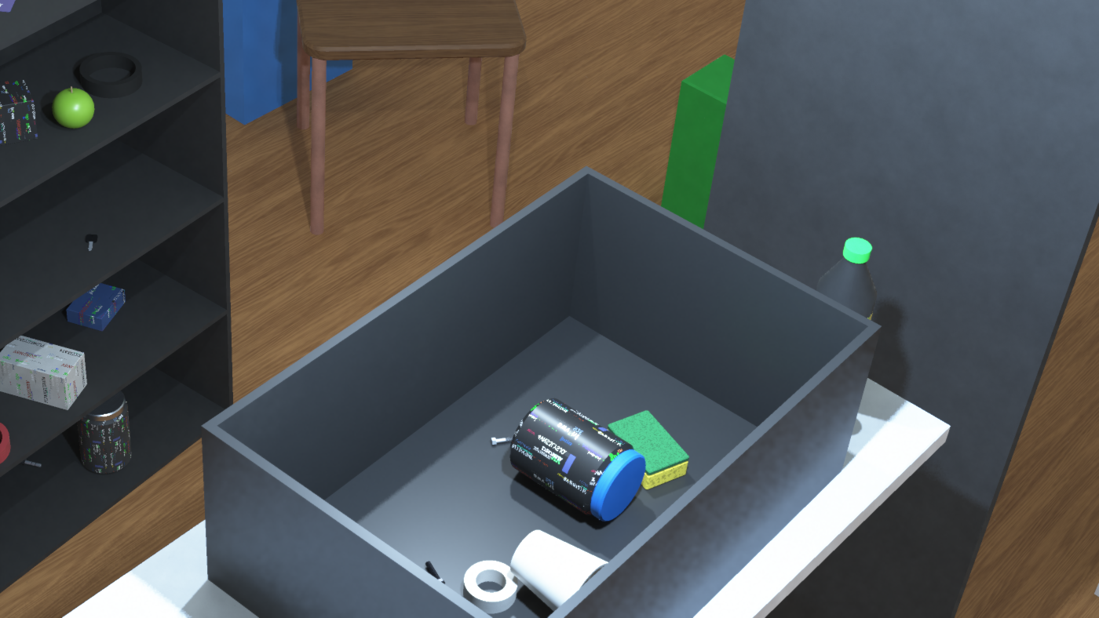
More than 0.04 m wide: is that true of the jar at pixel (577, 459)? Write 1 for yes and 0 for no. 1
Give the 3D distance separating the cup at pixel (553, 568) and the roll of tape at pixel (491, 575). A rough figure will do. About 0.1 m
